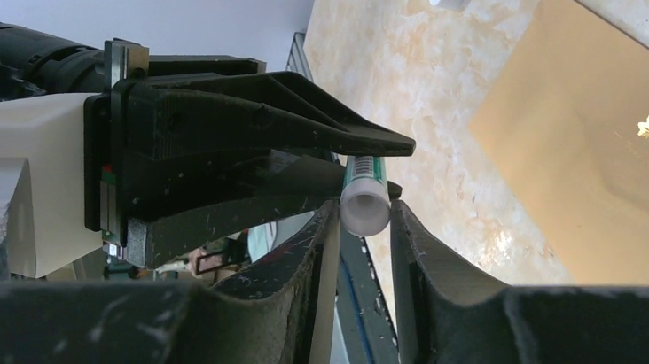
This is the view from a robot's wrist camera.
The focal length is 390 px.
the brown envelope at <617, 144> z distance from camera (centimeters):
19
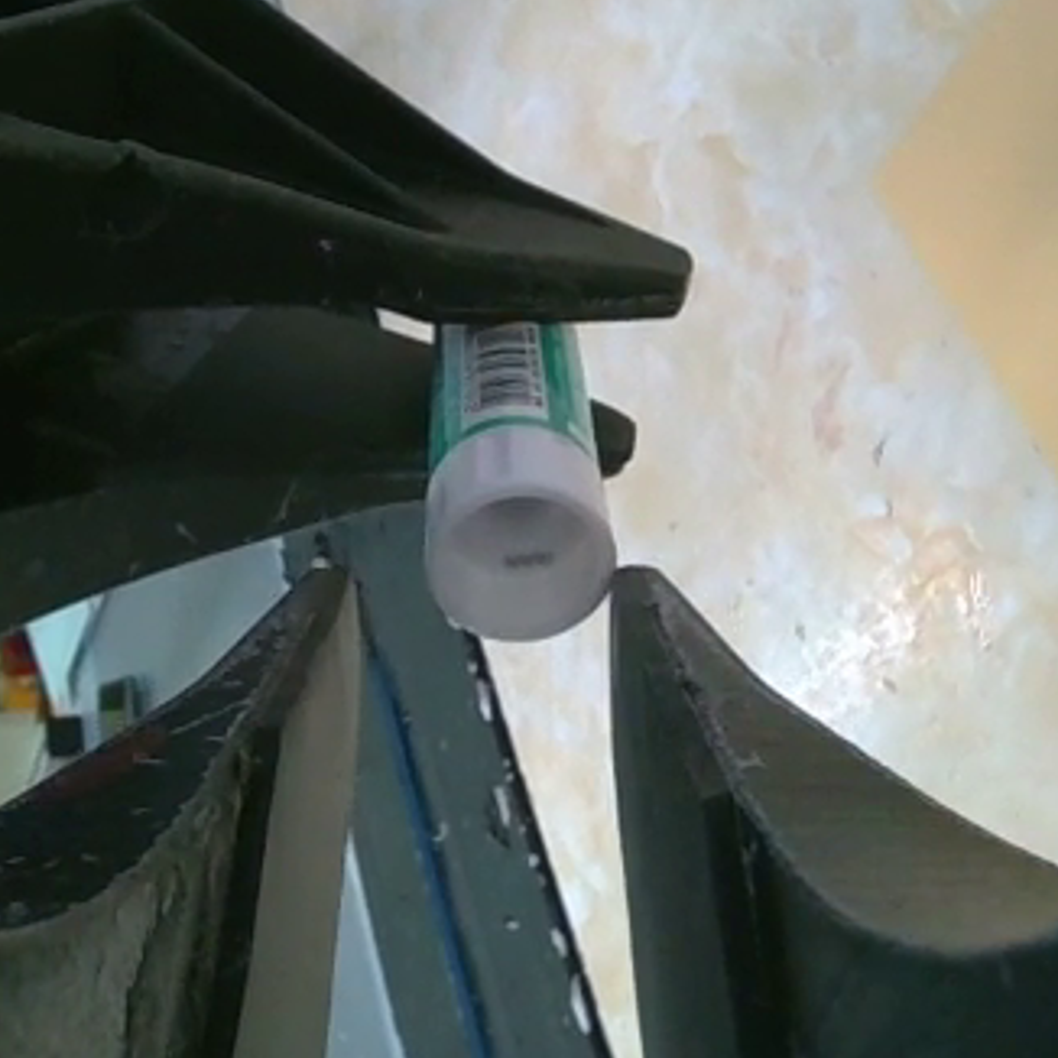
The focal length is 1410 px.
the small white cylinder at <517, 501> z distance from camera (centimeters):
14
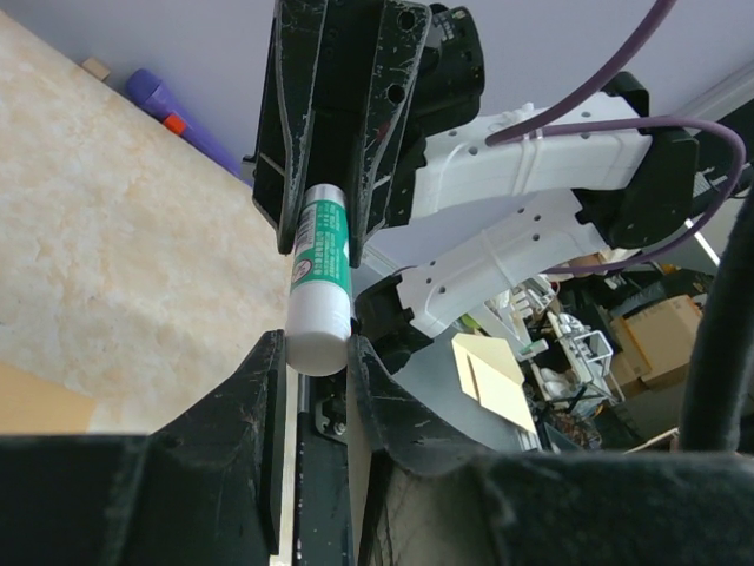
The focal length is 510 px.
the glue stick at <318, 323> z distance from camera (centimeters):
14
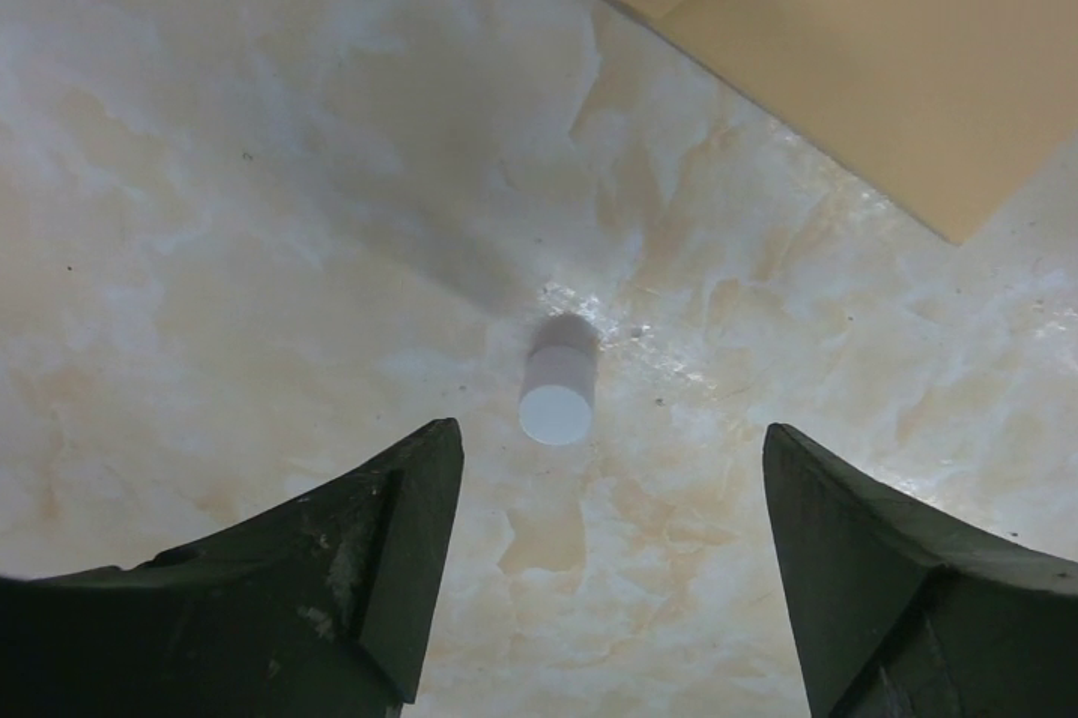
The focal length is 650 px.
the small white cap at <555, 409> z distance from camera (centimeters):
17
